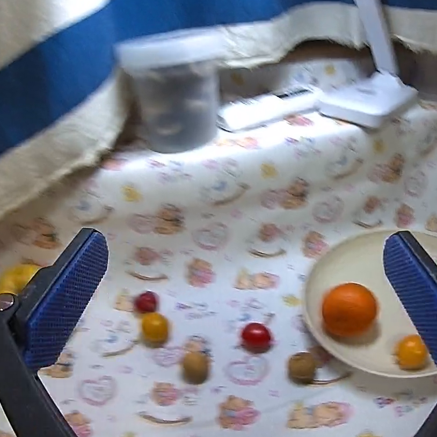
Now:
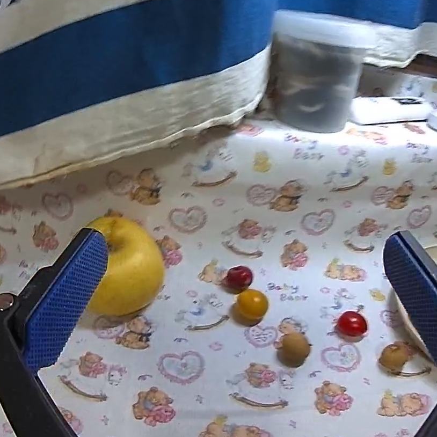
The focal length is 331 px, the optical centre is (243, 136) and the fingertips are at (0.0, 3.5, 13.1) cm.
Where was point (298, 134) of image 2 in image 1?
[162, 158]
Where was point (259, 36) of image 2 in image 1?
[87, 79]
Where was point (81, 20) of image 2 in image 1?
out of view
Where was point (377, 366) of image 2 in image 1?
[287, 376]
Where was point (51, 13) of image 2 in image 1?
out of view
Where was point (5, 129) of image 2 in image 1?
out of view
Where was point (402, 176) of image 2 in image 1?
[289, 176]
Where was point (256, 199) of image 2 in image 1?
[141, 227]
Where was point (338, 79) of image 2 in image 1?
[187, 97]
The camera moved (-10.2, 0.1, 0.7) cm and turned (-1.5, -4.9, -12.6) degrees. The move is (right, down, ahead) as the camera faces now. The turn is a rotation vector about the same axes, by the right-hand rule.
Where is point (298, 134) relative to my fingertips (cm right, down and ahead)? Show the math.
Same point in image 1: (162, 158)
Lens distortion: small
Without the rotation = (162, 158) rotated by (1.5, 4.9, 12.6) degrees = (189, 134)
Parallax in x = 189 - 298 = -109 px
Pixels from centre = 189 - 243 = -54 px
Depth = (focal length * move right - pixels from centre * move ahead) / parallax = (331 * (-10.2) - (-54) * 0.7) / (-109) = (-3376.2 - (-37.8)) / (-109) = -3338.4 / (-109) = 30.6 cm
Right of the camera = (x - centre x) * depth / focal length = (298 - 243) * 30.6 / 331 = 5.1 cm
Down from the camera = (y - centre y) * depth / focal length = (134 - 136) * 30.6 / 331 = -0.2 cm
Offset = (right, down, depth) - fingertips = (5.1, -0.2, 30.6) - (0.0, 3.5, 13.1) = (5.1, -3.7, 17.5) cm
Is that point where the fingertips would close? no
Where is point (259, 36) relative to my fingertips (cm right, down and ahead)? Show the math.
Same point in image 1: (87, 79)
Lens distortion: too large to triangulate
Depth ~ 24.7 cm
Right of the camera ~ 1.2 cm
Down from the camera ~ -7.7 cm
Offset = (right, down, depth) - fingertips = (1.2, -7.7, 24.7) - (0.0, 3.5, 13.1) = (1.2, -11.2, 11.6) cm
Is that point where the fingertips would close? no
